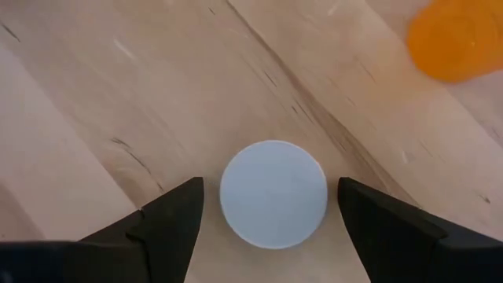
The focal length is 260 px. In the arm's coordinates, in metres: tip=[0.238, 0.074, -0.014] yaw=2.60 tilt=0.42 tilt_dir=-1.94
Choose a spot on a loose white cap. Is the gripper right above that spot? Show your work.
Loose white cap: pixel (273, 193)
Going straight down, the gripper lands at: (274, 186)
Offset right in the image ~ 0.000 m
Offset up in the image ~ -0.002 m
Image right, in the arm's axes = (cos(yaw), sin(yaw)) = (cos(2.60), sin(2.60)) = (-0.857, 0.516)
Image up, in the arm's axes = (-sin(yaw), cos(yaw)) = (-0.516, -0.857)
Move = offset right * image right + offset up * image up = 0.000 * (-0.857, 0.516) + (-0.002) * (-0.516, -0.857) = (0.001, 0.002) m
New position = tip + move = (0.238, 0.074) + (0.001, 0.002) = (0.239, 0.076) m
Length of the move = sqrt(0.001**2 + 0.002**2) = 0.002 m
Lined up (within 0.02 m)? 0.002 < 0.02, so yes
